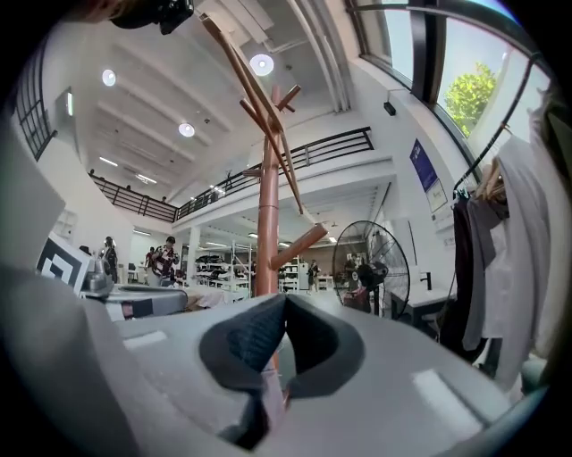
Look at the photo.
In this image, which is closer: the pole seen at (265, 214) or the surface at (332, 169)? The pole seen at (265, 214).
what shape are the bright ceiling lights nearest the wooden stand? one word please round
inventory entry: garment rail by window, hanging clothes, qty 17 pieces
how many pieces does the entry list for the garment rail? 17 pieces
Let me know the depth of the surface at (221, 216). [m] 3.26 metres.
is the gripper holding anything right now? no, it looks empty
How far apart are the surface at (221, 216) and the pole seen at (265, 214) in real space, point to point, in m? 3.50 metres.
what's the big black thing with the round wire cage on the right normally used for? it's used to blow air around and keep people cool.
